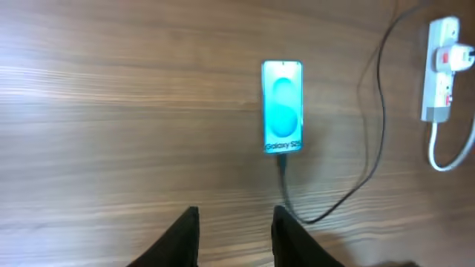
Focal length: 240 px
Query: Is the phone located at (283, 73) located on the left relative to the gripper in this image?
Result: No.
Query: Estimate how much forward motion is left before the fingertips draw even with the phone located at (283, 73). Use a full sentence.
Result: In the pointing direction, the distance still to close between the jaws and the phone located at (283, 73) is 306 millimeters.
